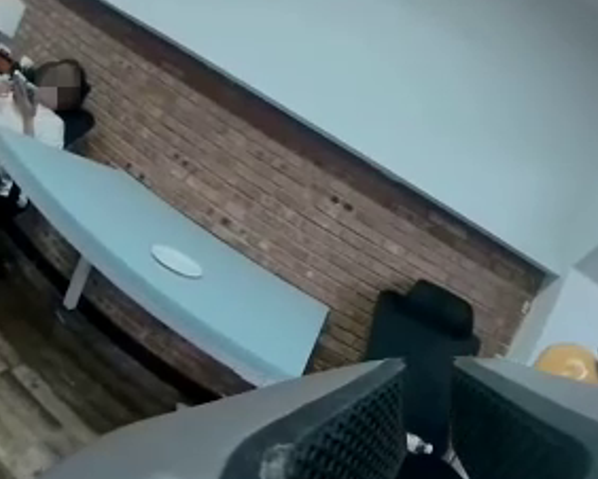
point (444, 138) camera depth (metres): 1.31
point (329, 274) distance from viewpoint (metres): 1.53
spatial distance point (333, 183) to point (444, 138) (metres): 0.57
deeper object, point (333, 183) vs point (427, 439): point (333, 183)
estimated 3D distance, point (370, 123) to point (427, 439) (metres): 1.36
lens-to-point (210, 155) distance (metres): 1.63
